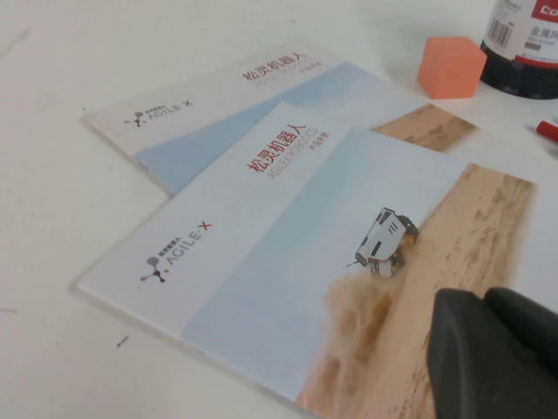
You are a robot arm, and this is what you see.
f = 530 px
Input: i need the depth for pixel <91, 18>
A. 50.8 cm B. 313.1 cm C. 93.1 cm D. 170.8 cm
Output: A
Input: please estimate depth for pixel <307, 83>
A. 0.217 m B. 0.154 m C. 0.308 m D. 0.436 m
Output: D
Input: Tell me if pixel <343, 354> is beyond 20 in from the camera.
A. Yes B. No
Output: B
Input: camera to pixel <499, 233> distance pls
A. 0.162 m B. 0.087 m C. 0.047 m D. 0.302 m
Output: D
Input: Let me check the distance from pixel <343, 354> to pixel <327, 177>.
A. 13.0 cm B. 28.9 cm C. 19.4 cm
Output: A
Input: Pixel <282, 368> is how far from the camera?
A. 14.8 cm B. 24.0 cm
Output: B
